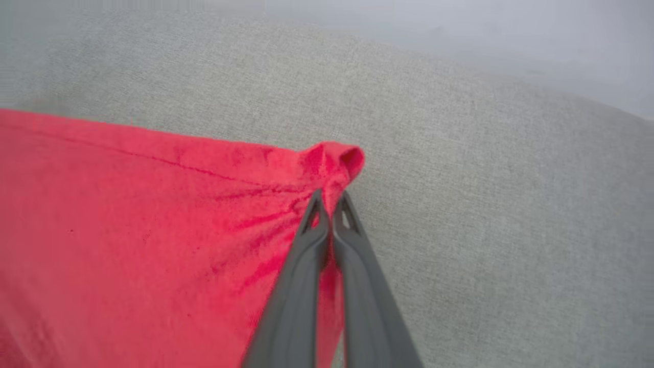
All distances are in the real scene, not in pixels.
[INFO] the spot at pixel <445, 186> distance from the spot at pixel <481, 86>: 12.4 cm
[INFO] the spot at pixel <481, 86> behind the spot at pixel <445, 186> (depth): 4.1 cm
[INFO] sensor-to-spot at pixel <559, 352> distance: 17.1 cm
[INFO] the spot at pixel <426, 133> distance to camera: 22.8 cm
